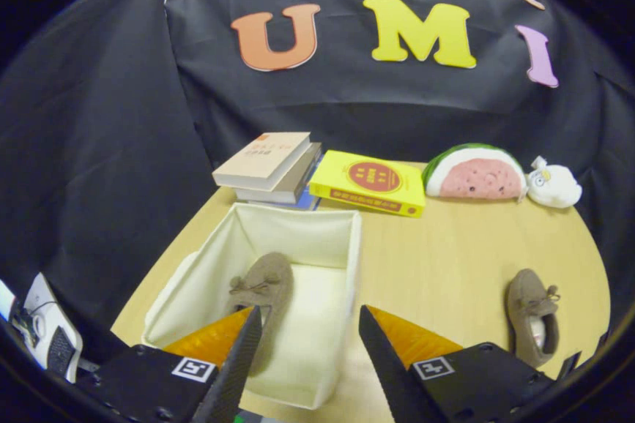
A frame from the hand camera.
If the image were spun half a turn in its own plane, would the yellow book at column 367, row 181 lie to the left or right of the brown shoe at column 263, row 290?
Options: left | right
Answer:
left
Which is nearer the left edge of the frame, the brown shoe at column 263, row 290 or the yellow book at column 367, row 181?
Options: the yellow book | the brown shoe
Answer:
the brown shoe
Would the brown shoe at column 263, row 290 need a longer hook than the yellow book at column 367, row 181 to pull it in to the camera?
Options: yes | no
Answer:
no
